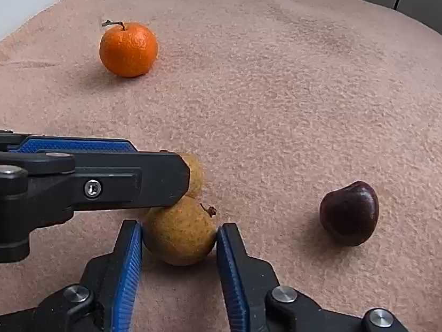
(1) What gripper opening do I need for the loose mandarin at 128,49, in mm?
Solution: 37 mm wide.
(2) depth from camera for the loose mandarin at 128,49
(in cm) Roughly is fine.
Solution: 19 cm, roughly.
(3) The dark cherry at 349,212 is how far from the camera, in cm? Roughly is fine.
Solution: Estimated at 11 cm.
